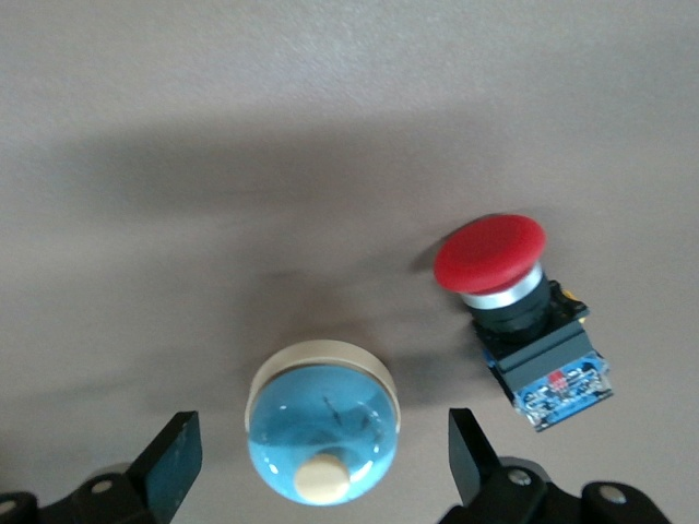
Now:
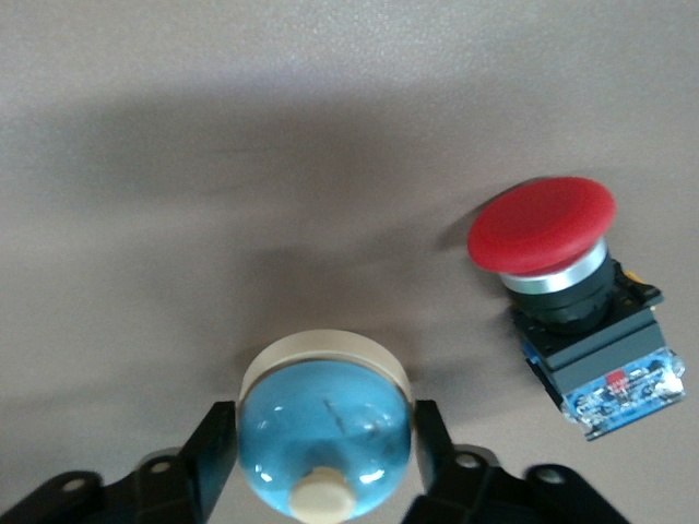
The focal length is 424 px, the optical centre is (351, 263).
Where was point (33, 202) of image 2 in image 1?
[72, 233]
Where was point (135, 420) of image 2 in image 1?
[149, 422]
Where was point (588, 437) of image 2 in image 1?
[537, 428]
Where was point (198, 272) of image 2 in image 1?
[209, 291]
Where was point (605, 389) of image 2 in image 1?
[548, 387]
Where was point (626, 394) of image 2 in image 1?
[565, 391]
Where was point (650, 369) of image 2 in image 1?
[583, 370]
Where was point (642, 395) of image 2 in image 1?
[578, 392]
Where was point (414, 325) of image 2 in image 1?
[392, 336]
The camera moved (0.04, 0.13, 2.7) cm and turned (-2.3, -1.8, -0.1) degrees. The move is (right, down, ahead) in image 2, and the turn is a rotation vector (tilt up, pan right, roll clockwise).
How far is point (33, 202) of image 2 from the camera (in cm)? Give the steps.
Same point in image 1: (72, 233)
Lens distortion: small
Corrected for the turn = (72, 233) rotated by (2.3, 1.8, 0.1) degrees = (90, 216)
Parallax in x = 90 - 33 = 57 px
Pixels from centre = 90 - 351 = -261 px
Depth = (focal length * move right - pixels from centre * move ahead) / parallax = (424 * 0.04 - (-261) * 2.7) / 57 = (16.96 - (-704.7)) / 57 = 721.66 / 57 = 12.7 cm
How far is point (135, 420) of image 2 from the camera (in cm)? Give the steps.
Same point in image 1: (149, 422)
Lens distortion: small
Corrected for the turn = (149, 422) rotated by (2.3, 1.8, 0.1) degrees = (168, 400)
Parallax in x = 168 - 135 = 33 px
Pixels from centre = 168 - 351 = -183 px
Depth = (focal length * move right - pixels from centre * move ahead) / parallax = (424 * 0.04 - (-183) * 2.7) / 33 = (16.96 - (-494.1)) / 33 = 511.06 / 33 = 15.5 cm
